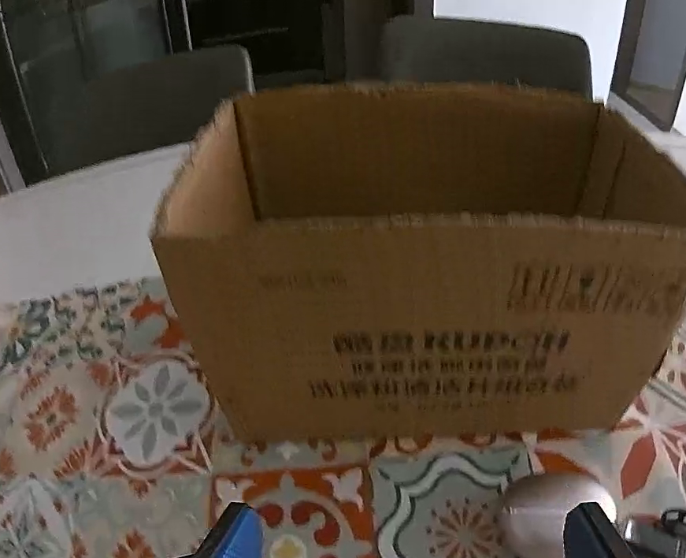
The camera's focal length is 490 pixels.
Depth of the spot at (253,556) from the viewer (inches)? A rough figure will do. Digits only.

4

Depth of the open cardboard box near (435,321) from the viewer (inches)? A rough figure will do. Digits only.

8

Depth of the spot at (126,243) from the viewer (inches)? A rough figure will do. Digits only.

18

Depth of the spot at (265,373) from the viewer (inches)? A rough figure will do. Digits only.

9

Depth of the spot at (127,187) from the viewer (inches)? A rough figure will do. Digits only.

22

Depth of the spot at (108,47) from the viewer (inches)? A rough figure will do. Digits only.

54

